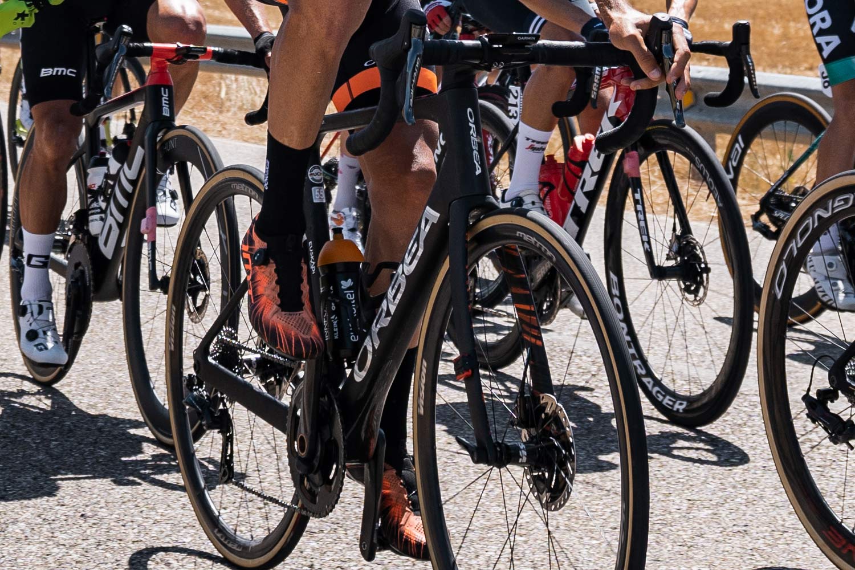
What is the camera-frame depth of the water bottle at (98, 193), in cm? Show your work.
Edge pixels: (101, 150), (95, 237)
True span across the line of sight: about 33.8 cm
Span in pixels = sqrt((101 - 95)^2 + (237 - 150)^2) = 87 px
Focal length: about 2310 px
Depth = focal length * true span / span in pixels = 2310 * 33.8 / 87 = 897.4 cm
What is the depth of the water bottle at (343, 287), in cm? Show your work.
Edge pixels: (338, 229), (342, 358)
True span across the line of sight: about 32.2 cm
Span in pixels = sqrt((342 - 338)^2 + (358 - 229)^2) = 129 px
Depth = focal length * true span / span in pixels = 2310 * 32.2 / 129 = 576.6 cm
